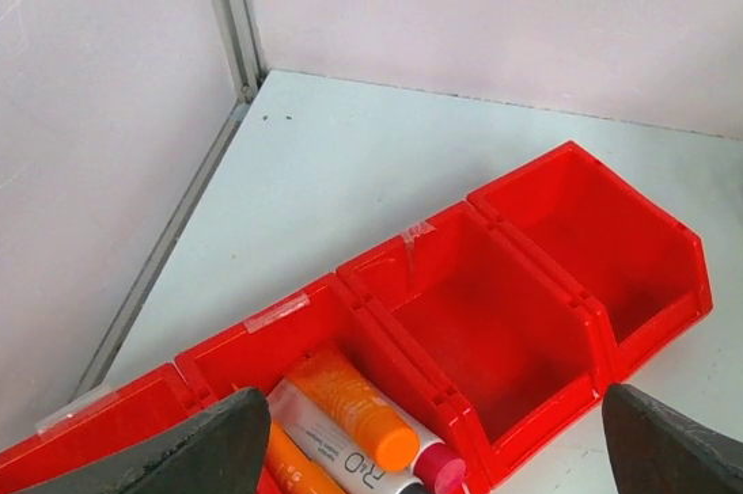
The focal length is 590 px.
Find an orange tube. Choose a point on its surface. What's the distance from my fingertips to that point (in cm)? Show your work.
Where the fingertips would meet: at (434, 401), depth ≈ 14.9 cm
Orange tube: at (326, 376), depth ≈ 39.8 cm
Ahead = object depth - fingertip depth = 39.8 - 14.9 = 24.9 cm
Right of the fingertips ≈ -7.6 cm
Down from the fingertips ≈ 1.5 cm
Total distance = sqrt(ahead^2 + right^2 + down^2) = sqrt(24.9^2 + (-7.6)^2 + 1.5^2) = 26.1 cm
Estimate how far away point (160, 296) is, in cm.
48.8
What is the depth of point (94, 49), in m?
0.441
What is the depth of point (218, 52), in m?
0.628
